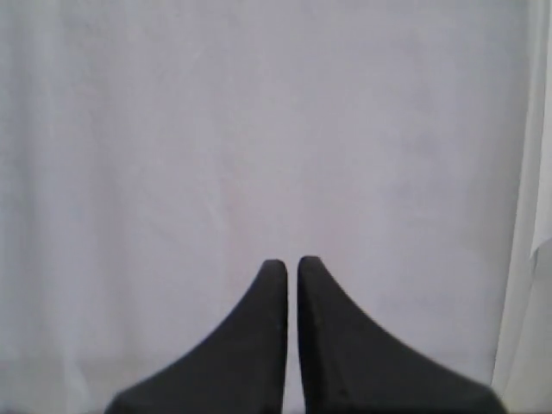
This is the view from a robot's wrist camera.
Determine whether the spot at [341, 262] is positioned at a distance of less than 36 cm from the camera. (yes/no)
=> no
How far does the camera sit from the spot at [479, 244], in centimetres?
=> ~68.9 cm
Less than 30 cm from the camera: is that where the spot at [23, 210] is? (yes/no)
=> no
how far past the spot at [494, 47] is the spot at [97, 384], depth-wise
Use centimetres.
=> ~10.3 cm
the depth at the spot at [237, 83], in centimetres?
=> ~66.3 cm
